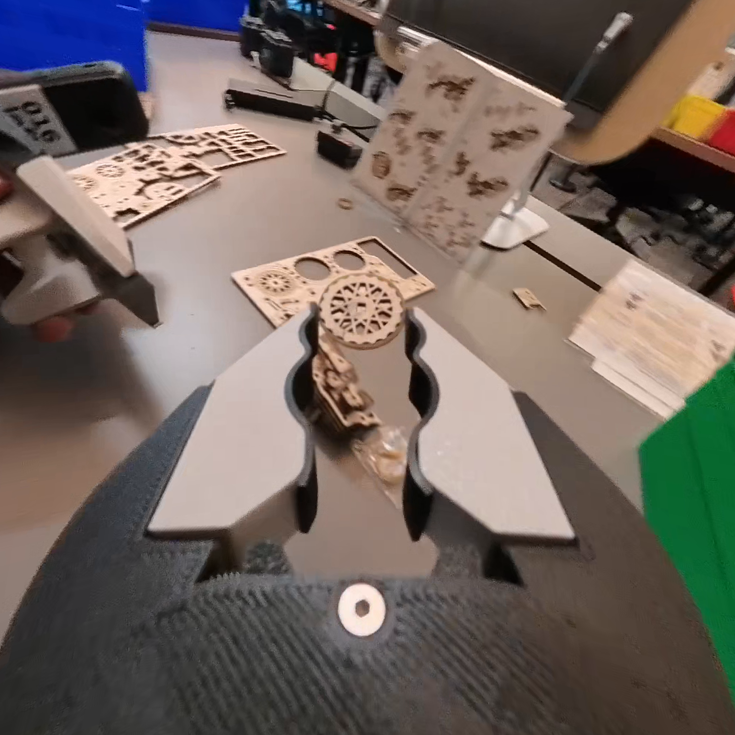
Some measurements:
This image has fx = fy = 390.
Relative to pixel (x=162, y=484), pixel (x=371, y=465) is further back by 15.9 cm.
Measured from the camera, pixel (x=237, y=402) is 8.9 cm away.
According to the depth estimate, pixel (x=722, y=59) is 134.8 cm from the camera.
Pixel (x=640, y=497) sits 26.9 cm from the camera.
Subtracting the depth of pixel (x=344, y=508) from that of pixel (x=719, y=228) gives 299.0 cm.
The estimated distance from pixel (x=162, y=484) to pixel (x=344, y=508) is 15.2 cm.
